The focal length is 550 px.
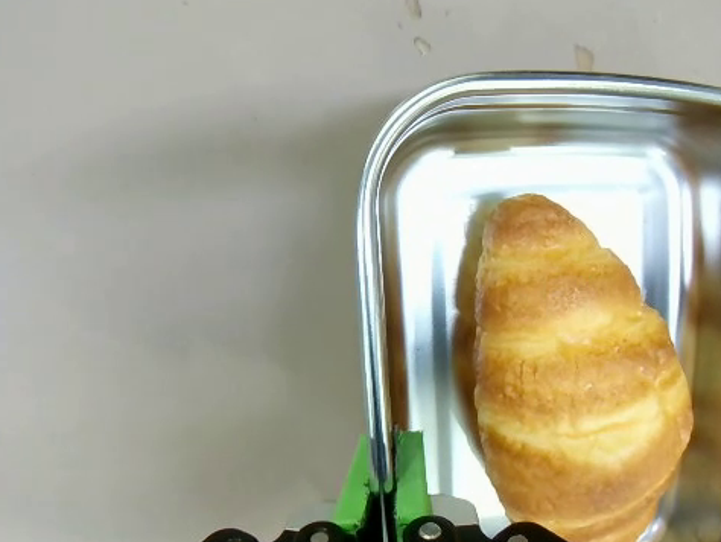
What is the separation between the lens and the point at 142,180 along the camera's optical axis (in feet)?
0.55

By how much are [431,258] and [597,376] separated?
62 mm

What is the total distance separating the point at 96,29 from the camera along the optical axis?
0.521 feet

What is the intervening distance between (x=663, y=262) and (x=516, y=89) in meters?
0.09

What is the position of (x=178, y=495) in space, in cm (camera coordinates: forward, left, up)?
(18.3, 6.7, -8.1)

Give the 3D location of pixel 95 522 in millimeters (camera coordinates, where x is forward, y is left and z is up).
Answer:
(183, 105, -97)

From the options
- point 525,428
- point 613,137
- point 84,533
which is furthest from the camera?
point 84,533

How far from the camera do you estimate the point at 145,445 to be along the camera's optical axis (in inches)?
7.07

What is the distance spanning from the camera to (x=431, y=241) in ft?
0.55

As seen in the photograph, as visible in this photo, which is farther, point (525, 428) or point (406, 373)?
point (406, 373)

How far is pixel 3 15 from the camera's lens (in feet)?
0.51

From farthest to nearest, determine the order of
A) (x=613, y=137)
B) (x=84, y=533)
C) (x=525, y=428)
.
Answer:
(x=84, y=533), (x=613, y=137), (x=525, y=428)

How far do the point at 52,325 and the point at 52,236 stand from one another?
31 millimetres

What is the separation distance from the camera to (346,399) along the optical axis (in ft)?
0.59

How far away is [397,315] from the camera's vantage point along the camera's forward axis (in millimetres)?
171

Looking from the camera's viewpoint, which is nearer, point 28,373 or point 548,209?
point 548,209

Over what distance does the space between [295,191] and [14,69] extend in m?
0.11

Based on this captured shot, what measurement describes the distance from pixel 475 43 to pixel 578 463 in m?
0.13

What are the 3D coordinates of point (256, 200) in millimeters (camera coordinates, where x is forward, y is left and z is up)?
(169, 32, 22)

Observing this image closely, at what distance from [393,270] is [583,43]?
0.333 ft

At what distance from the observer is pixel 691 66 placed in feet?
0.55

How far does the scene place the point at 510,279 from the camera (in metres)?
0.14
